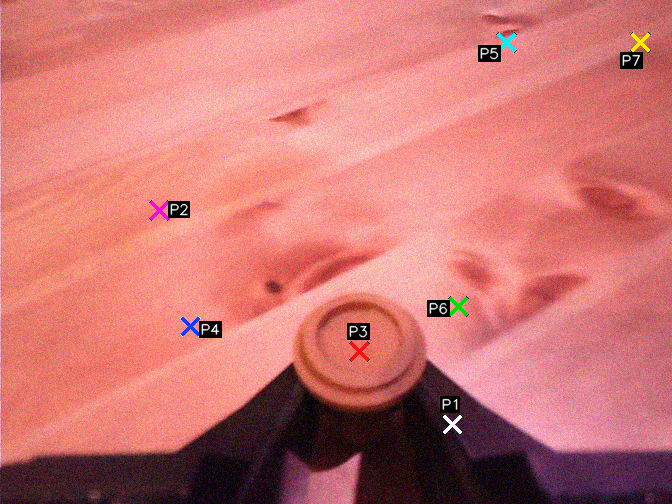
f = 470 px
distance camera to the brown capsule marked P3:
103 millimetres
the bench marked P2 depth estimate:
181 millimetres
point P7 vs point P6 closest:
Point P6
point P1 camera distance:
85 millimetres
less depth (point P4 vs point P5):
Point P4
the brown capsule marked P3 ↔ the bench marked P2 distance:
113 millimetres
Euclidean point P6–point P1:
74 millimetres
